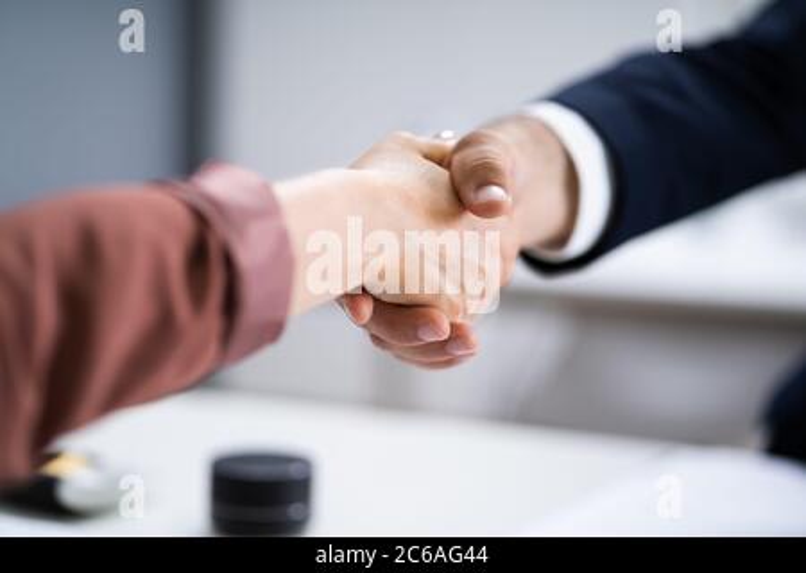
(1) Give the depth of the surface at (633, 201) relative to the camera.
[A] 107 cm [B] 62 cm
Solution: [A] 107 cm
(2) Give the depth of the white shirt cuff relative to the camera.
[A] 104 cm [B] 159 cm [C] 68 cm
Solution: [A] 104 cm
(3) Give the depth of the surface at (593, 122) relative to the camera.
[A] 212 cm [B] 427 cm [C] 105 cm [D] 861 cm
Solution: [C] 105 cm
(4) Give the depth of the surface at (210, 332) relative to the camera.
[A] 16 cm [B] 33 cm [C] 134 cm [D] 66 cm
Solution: [D] 66 cm
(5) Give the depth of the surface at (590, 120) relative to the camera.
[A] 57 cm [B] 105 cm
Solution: [B] 105 cm
